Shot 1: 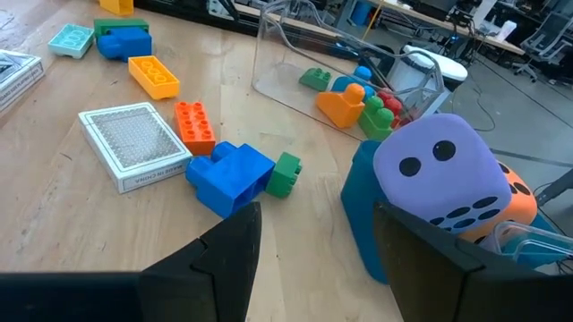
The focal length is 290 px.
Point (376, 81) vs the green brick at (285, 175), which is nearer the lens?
the green brick at (285, 175)
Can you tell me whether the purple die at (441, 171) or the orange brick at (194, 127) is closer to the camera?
the purple die
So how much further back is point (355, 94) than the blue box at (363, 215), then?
~13.3 cm
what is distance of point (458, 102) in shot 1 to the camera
~324.0 cm
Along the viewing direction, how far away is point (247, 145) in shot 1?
~28.2 cm
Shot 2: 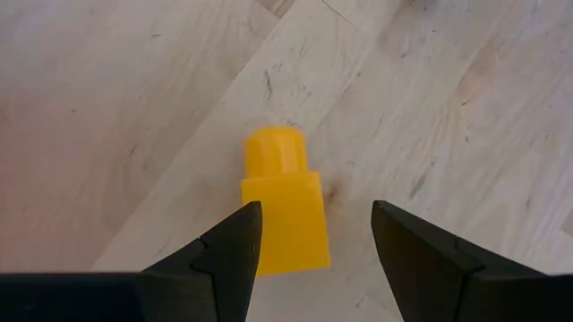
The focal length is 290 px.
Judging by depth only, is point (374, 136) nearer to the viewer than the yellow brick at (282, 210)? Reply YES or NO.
NO
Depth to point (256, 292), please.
~13.8 cm
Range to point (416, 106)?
~14.8 cm
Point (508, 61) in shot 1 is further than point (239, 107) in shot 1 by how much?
~450.8 cm
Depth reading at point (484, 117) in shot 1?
~313.0 cm
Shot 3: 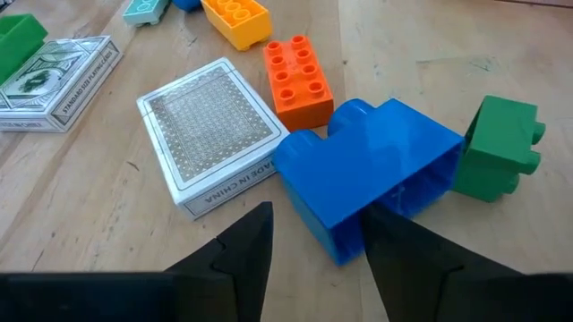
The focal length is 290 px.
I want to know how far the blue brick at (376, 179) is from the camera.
~10.9 cm
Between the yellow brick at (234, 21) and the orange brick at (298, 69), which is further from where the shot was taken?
the yellow brick
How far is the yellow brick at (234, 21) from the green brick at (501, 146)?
~20.0 cm
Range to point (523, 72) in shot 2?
~15.5 cm
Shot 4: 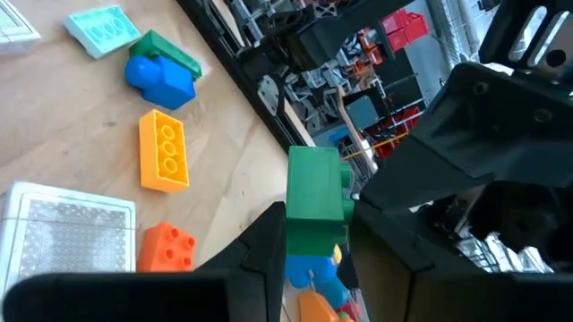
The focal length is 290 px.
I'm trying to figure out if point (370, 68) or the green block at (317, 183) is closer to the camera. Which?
the green block at (317, 183)
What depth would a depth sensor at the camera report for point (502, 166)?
~11.1 cm
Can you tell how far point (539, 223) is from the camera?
~14.1 cm
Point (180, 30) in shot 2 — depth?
~13.7 cm
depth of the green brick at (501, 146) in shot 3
~10.9 cm
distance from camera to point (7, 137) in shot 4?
~16.2 cm
